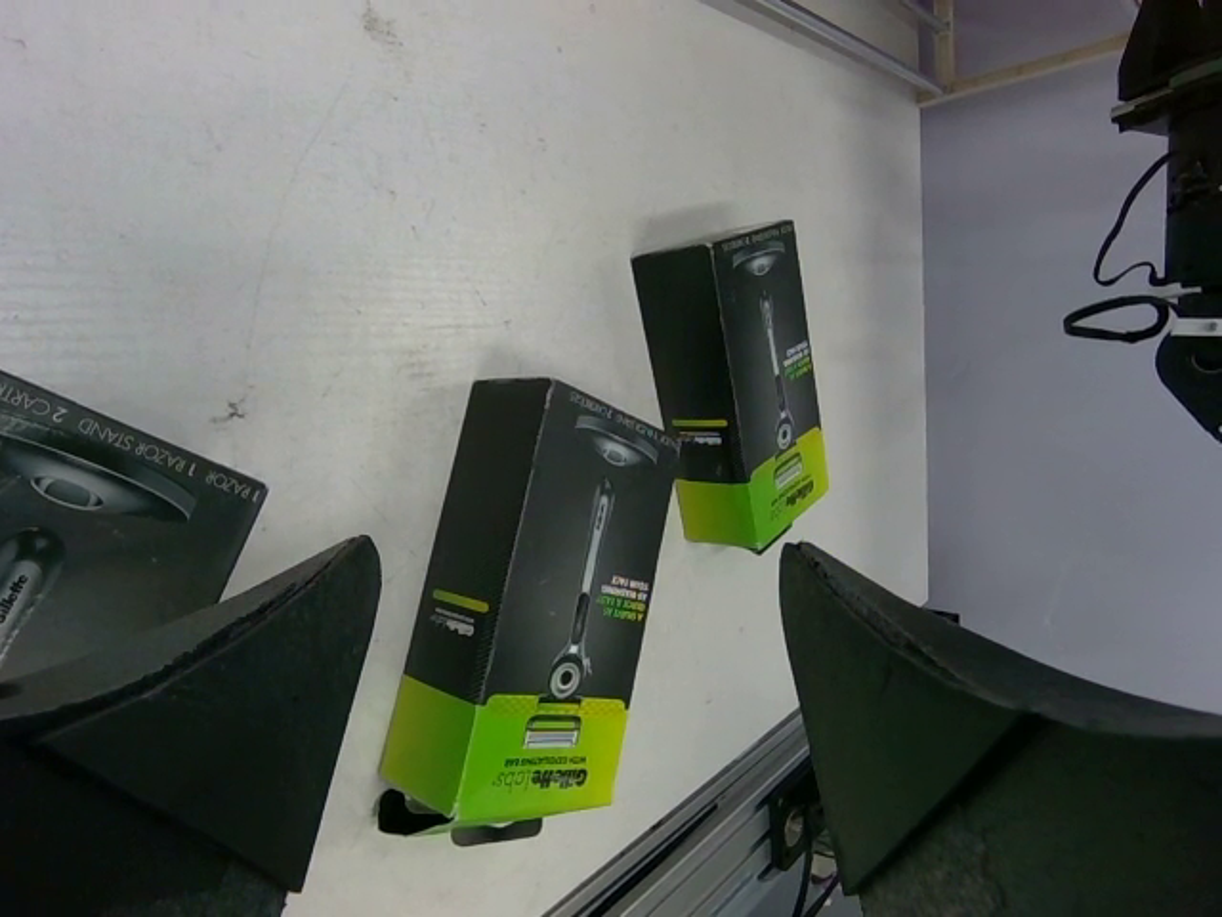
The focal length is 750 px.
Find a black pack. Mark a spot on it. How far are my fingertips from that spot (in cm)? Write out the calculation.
Where the fingertips would meet: pixel (581, 553), depth ≈ 14.9 cm
Black pack: pixel (545, 574), depth ≈ 32.1 cm
Forward = object depth − fingertip depth = 32.1 − 14.9 = 17.2 cm
Right of the fingertips ≈ -2.1 cm
Down from the fingertips ≈ 2.8 cm
Distance = √(forward² + right² + down²) = √(17.2² + (-2.1)² + 2.8²) = 17.6 cm
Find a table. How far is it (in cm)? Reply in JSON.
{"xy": [287, 191], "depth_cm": 28.5}
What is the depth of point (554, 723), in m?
0.33
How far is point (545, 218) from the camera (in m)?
0.38
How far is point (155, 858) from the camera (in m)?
0.08
